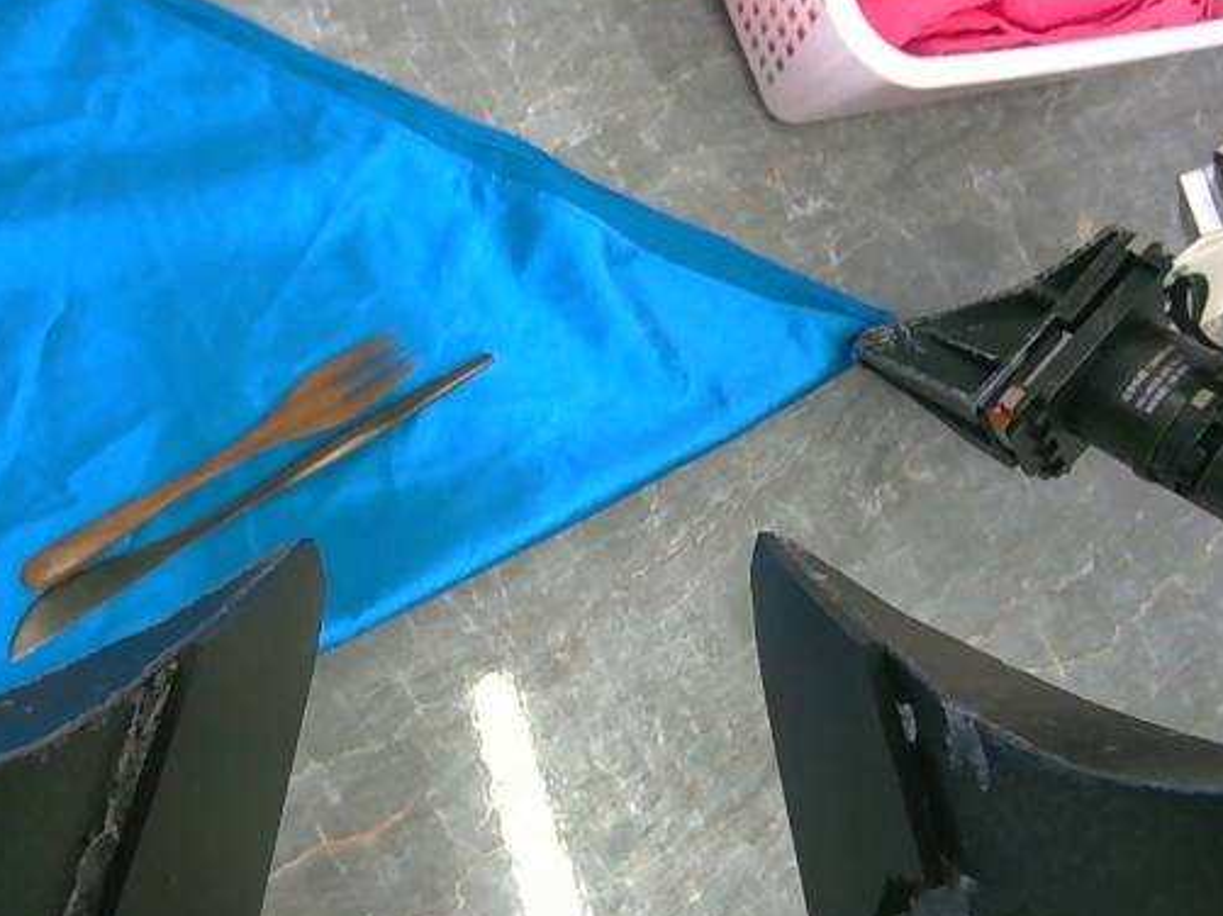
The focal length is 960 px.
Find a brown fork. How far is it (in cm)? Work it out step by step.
Position in the image: (344, 386)
Edges: (37, 590), (401, 350)
Span in pixels = √((401 − 37)² + (590 − 350)²) = 436 px
Real span ≈ 16.2 cm
Distance = focal length × real span / span in pixels = 960 × 16.2 / 436 = 35.7 cm
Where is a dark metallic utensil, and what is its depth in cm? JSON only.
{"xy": [96, 585], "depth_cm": 33.8}
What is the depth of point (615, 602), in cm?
40.9
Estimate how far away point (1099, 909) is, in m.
0.06
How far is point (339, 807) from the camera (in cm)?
35.2
